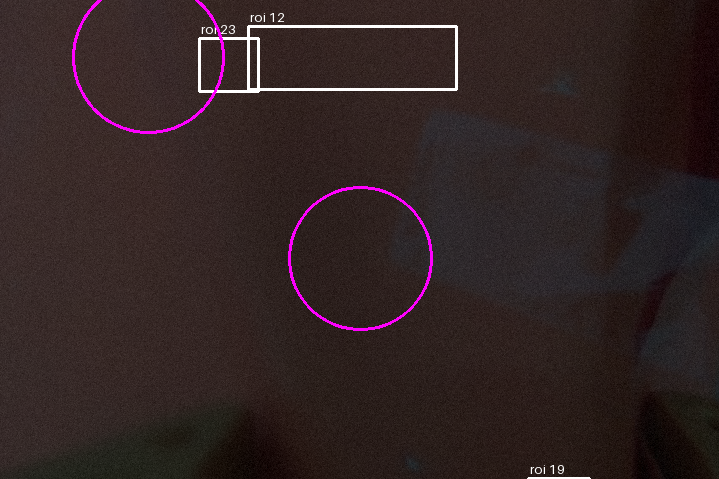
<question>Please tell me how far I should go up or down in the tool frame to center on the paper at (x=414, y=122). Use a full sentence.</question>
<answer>For the arm to point straight at the paper at (x=414, y=122), its up/down shift in the gripper's own frame is 4.3 cm up.</answer>
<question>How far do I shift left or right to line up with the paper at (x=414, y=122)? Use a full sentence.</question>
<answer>Laterally, the paper at (x=414, y=122) lies away from the gripper tips by 0.4 cm to the left.</answer>
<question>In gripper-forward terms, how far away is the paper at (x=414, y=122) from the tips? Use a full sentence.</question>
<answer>In the gripper's forward direction, the gap from the tips to the paper at (x=414, y=122) measures 0.8 cm.</answer>
